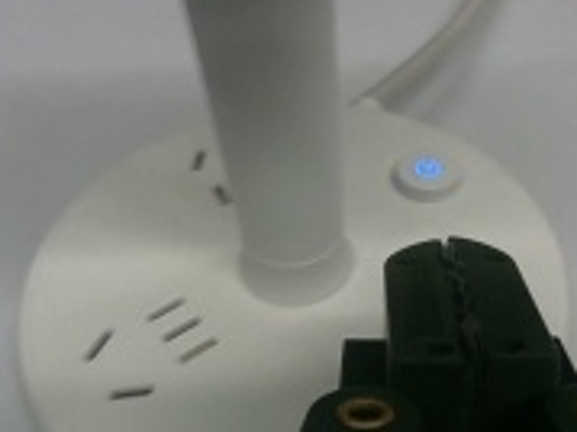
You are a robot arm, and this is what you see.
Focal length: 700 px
Of the two, the point at (562, 201) and the point at (565, 85), the one nearest the camera is the point at (562, 201).
Behind the point at (452, 324), at a greater camera distance, sits the point at (269, 146), by four centimetres.
Looking through the camera, the point at (356, 30) is about twenty-seven centimetres away.
Relative to the camera, the point at (481, 314) sits at a depth of nine centimetres.
From the viewpoint of this photo, the point at (436, 140) is eighteen centimetres away.
